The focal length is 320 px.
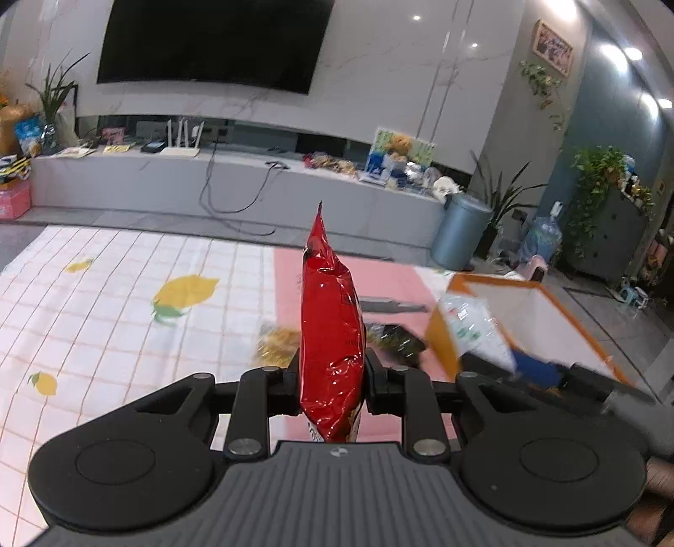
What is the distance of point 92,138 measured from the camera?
4.191 ft

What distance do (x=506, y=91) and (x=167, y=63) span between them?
2.016 m

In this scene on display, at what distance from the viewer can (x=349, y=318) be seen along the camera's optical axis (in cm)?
11.5

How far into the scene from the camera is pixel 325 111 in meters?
1.525

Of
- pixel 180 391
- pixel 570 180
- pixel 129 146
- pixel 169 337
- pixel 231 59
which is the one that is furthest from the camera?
pixel 570 180

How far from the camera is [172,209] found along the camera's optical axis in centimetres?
140.7

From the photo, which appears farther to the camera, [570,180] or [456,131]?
[570,180]

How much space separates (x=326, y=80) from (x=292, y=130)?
0.341m

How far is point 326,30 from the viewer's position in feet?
4.093

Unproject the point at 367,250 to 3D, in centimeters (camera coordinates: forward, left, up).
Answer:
(161.4, -15.0, 15.9)

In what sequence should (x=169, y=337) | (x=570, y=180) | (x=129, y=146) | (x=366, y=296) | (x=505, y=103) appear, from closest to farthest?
(x=169, y=337)
(x=366, y=296)
(x=129, y=146)
(x=505, y=103)
(x=570, y=180)

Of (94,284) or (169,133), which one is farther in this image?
(169,133)

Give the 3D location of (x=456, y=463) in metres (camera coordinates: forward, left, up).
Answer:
(0.056, -0.025, -0.039)

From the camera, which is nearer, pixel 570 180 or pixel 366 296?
pixel 366 296

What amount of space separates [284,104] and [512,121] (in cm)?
149.9

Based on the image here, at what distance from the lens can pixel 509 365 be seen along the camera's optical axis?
0.590ft

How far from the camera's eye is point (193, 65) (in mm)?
1152

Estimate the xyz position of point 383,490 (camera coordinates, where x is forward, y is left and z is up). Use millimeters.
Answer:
(50, -9, -40)

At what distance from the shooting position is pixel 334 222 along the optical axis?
1.636 meters

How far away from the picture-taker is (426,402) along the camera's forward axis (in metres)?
0.080

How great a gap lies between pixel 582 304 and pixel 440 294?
2130mm

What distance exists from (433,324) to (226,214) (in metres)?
1.324

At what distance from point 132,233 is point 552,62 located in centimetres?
261.4
